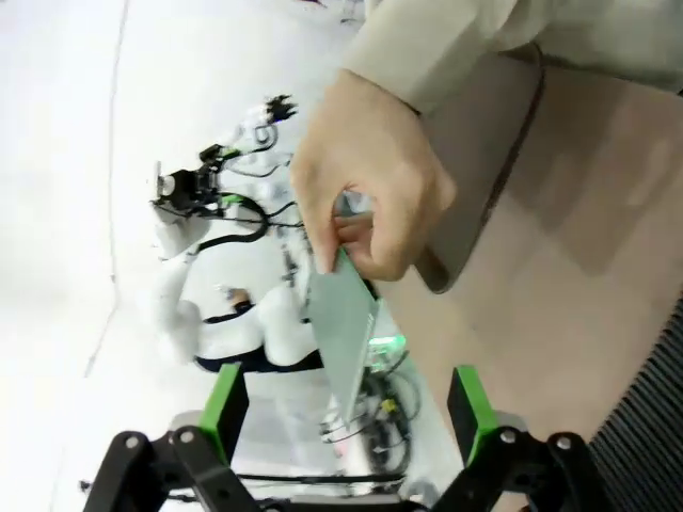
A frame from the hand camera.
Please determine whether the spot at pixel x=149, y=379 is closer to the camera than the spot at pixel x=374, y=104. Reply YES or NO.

NO

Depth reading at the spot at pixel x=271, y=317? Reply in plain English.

Maybe 1.08 m.

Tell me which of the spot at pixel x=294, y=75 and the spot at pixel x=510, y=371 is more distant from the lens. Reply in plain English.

The spot at pixel x=294, y=75.

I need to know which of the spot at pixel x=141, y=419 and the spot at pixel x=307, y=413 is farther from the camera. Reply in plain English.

The spot at pixel x=141, y=419, by depth.

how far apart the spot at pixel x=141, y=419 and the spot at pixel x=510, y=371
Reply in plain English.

Estimated: 2.93 m.

